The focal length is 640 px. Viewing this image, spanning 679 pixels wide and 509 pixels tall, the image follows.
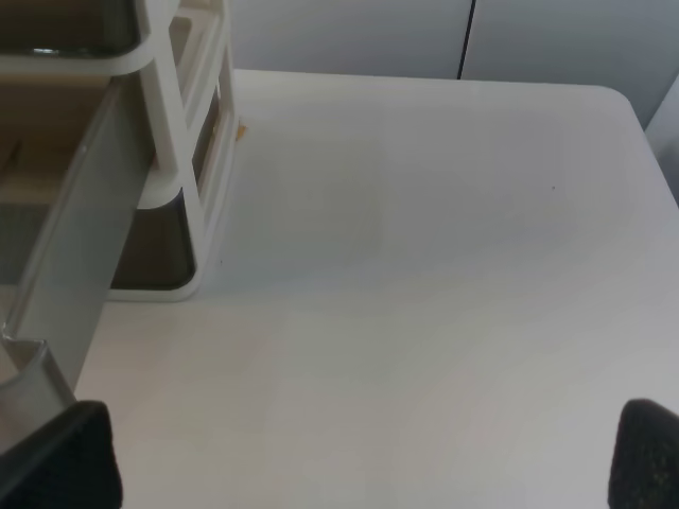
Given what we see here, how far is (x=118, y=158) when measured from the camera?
12.24 inches

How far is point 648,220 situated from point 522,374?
192 millimetres

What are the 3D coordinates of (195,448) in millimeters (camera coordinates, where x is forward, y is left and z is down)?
(382, 86, 113)

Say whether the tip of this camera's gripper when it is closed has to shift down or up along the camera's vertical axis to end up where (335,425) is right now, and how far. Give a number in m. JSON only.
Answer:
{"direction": "down", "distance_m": 0.074}

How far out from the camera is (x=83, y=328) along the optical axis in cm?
28.1

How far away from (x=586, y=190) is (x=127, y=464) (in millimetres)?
500

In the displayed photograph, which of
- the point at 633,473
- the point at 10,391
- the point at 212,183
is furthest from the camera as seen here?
the point at 212,183

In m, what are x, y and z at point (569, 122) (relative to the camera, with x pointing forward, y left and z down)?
(0.593, -0.207, -0.122)

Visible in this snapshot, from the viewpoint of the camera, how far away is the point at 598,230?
0.511 metres

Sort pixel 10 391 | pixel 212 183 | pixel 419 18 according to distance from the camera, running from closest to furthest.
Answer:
pixel 10 391
pixel 212 183
pixel 419 18

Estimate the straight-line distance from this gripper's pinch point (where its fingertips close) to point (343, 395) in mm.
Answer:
293

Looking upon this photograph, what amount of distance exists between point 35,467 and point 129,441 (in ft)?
0.057

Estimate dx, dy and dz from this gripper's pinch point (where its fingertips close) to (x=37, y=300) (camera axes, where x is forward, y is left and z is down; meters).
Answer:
(0.120, 0.114, -0.013)

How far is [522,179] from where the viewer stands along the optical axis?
1.779 ft

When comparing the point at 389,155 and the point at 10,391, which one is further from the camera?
the point at 389,155

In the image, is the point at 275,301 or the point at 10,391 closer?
the point at 10,391

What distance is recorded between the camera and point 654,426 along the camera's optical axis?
0.329 feet

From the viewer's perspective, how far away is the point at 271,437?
38.7cm

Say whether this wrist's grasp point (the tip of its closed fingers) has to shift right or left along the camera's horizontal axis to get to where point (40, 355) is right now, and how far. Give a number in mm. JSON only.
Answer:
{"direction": "left", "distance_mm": 108}

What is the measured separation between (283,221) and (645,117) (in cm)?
46.8

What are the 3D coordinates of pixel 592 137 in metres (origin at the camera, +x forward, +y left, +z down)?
(0.582, -0.224, -0.106)

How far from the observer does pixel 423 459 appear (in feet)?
1.261

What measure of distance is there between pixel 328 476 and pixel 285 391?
60 mm

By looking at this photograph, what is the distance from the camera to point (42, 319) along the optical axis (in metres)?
0.245

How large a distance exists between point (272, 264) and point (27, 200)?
164 millimetres

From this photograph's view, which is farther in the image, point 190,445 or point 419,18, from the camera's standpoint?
point 419,18

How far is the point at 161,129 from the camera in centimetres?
34.6
